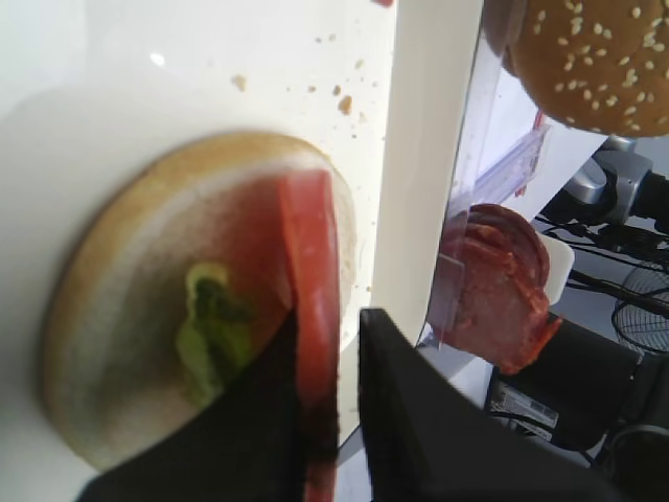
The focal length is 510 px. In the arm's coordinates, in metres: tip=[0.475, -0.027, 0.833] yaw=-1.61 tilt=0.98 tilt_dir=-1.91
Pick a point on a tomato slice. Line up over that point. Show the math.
Tomato slice: pixel (310, 283)
Spot straight below the gripper: (220, 281)
Error right in the picture ≈ -0.011 m (measured in the arm's xy plane; from this camera angle, the point appears right of the landing spot)
Error up in the picture ≈ 0.028 m
Picture right, in the arm's axes = (cos(yaw), sin(yaw)) = (cos(-1.61), sin(-1.61)) = (-0.039, -0.999)
Picture up, in the arm's axes = (-sin(yaw), cos(yaw)) = (0.999, -0.039)
Move = error right * picture right + error up * picture up = -0.011 * (-0.039, -0.999) + 0.028 * (0.999, -0.039) = (0.028, 0.010) m
Target = tip + move = (0.475, -0.027) + (0.028, 0.010) = (0.503, -0.017) m
Length of the move = sqrt(0.028^2 + 0.010^2) = 0.030 m
Lined up already (within 0.02 m)? 0.030 >= 0.02, so no
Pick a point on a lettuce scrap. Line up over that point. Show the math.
Lettuce scrap: pixel (214, 335)
Spot straight below the gripper: (220, 281)
Error right in the picture ≈ -0.018 m
Error up in the picture ≈ 0.005 m (measured in the arm's xy plane; from this camera angle, the point appears below the landing spot)
Picture right, in the arm's axes = (cos(yaw), sin(yaw)) = (cos(-1.61), sin(-1.61)) = (-0.039, -0.999)
Picture up, in the arm's axes = (-sin(yaw), cos(yaw)) = (0.999, -0.039)
Move = error right * picture right + error up * picture up = -0.018 * (-0.039, -0.999) + 0.005 * (0.999, -0.039) = (0.006, 0.018) m
Target = tip + move = (0.475, -0.027) + (0.006, 0.018) = (0.481, -0.009) m
Length of the move = sqrt(0.006^2 + 0.018^2) = 0.019 m
Lined up already (within 0.02 m)? 0.019 < 0.02, so yes
